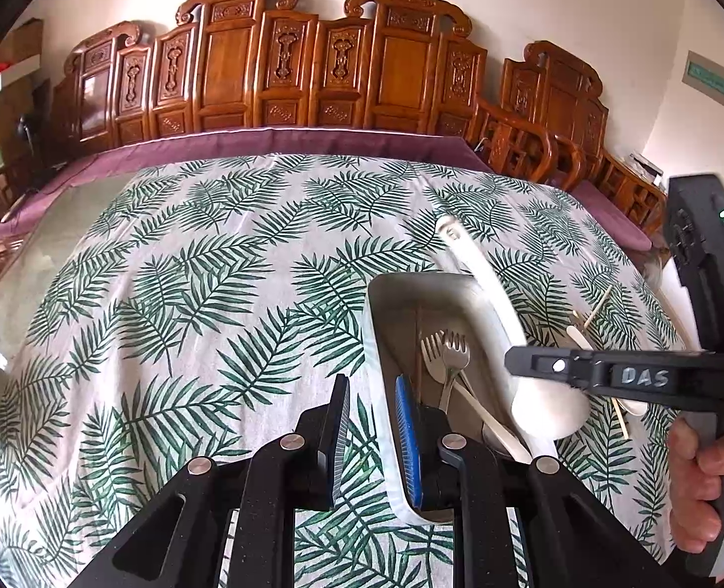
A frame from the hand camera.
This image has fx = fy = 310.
A straight line from point (536, 206) to the leaf-print-clothed table @ (199, 277) would be 25.3 in long.
Of point (385, 524) and the leaf-print-clothed table @ (199, 277), the lower depth value goes to point (385, 524).
The distance between the lens and point (584, 132) is 44.1 in.
The distance from the camera to point (536, 206) is 22.5 in.
Point (385, 524) lies at a distance from point (584, 132) of about 70.6 in.
The scene depth at point (398, 186) is 20.4 in.
From where the picture was taken, point (263, 277) is about 12.8 in away.
Going straight from point (212, 339) to point (263, 277) covers 3.6 in.
